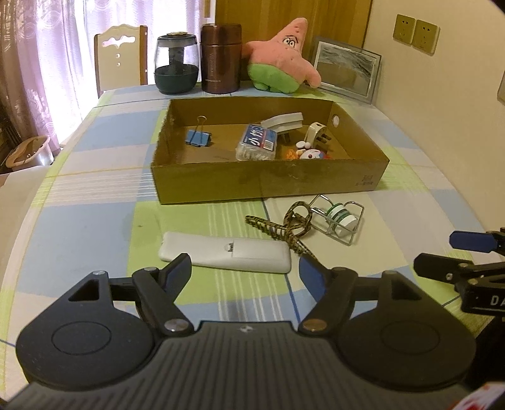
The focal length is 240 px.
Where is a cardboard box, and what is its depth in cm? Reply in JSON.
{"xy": [186, 172], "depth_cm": 27.1}
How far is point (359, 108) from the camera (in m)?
0.612
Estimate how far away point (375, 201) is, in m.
0.340
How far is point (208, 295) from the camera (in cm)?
22.7
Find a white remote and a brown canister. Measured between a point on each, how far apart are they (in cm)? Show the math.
White remote: at (237, 254), depth ≈ 24.8 cm
Brown canister: at (220, 40), depth ≈ 49.3 cm
Gap across the image ≈ 46.4 cm
Depth gap = 49.3 - 24.8 = 24.5 cm
Distance = √(gap across the image² + depth gap²) = √(46.4² + 24.5²) = 52.5 cm
